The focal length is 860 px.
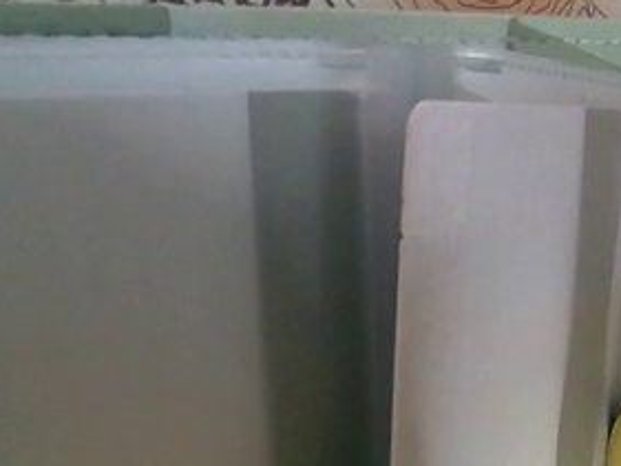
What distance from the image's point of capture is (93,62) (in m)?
0.080

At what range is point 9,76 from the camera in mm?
76

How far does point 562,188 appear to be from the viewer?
0.349 feet

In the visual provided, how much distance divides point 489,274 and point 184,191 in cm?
3.7

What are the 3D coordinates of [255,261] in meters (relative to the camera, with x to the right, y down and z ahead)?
(-0.005, 0.003, 0.089)

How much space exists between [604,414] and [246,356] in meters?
0.060

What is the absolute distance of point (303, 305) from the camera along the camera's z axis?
92mm

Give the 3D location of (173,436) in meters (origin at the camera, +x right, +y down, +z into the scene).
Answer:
(-0.013, 0.020, 0.086)

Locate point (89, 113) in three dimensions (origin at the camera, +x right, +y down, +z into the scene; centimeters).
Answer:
(-1.9, -1.0, 7.9)

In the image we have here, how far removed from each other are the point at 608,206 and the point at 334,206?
0.043 metres

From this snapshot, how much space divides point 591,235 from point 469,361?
2.7 cm

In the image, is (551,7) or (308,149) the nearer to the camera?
(308,149)

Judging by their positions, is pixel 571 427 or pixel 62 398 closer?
pixel 62 398

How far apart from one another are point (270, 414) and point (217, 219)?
2.2cm

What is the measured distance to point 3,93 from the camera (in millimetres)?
75

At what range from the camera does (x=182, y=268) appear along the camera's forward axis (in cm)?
8.4

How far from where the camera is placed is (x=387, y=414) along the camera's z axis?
9.3 cm

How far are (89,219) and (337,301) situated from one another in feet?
0.094

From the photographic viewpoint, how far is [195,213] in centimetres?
8.5

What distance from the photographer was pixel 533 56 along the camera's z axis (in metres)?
0.110
